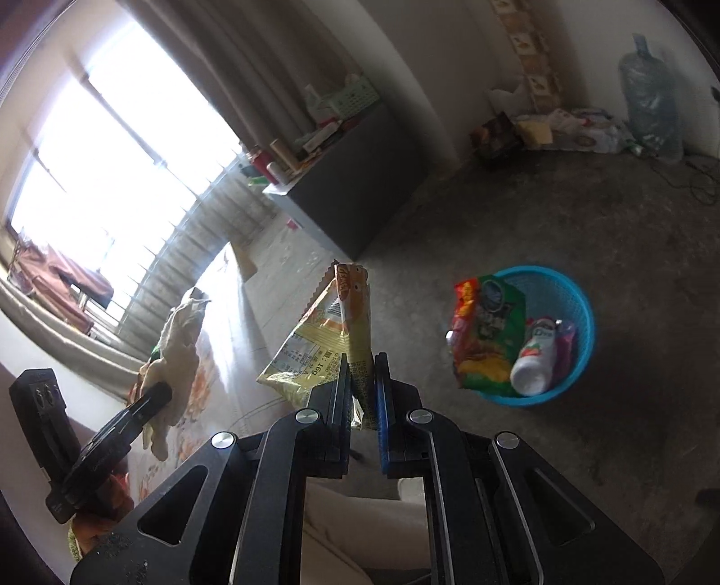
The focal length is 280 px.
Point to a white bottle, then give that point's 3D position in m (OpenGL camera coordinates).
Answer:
[536,365], at (0.247, -0.102, -0.345)

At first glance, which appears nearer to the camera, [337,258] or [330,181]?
[330,181]

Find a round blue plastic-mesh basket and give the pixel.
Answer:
(581, 315)

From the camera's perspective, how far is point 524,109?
0.886 metres

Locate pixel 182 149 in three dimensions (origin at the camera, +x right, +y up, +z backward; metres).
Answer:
(-1.356, 1.066, -1.470)

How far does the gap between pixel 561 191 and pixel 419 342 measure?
2.323 ft

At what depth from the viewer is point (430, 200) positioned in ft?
3.508

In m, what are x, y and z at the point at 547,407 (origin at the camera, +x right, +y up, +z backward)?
(0.404, -0.252, -0.490)

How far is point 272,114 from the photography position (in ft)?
3.056

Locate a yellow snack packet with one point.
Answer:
(333, 333)

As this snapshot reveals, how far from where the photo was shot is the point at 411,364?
75.6 centimetres

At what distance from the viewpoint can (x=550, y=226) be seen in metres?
0.700

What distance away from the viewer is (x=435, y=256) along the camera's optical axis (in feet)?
2.973

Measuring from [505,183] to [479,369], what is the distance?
79.8 cm

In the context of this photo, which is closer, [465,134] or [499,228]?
[499,228]

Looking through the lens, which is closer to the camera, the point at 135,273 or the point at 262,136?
the point at 262,136

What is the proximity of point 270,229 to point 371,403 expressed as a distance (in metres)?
2.043

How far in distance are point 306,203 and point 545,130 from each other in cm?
91.1

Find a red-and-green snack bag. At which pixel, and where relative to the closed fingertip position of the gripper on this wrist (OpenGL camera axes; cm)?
(486,333), offset (19.5, -2.6, -29.7)

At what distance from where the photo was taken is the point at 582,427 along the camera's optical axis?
41.5 cm

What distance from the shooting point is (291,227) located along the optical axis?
1.707 meters
